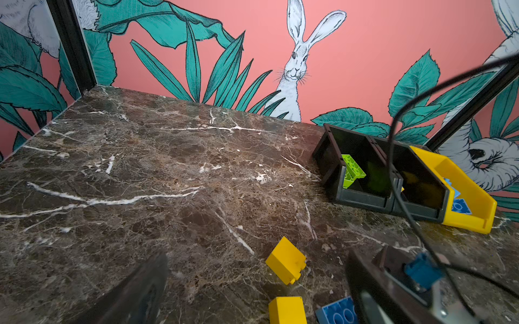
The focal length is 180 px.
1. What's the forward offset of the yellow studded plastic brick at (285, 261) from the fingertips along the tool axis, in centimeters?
9
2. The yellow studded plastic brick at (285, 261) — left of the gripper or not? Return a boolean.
false
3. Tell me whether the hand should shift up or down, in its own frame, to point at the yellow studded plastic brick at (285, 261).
down
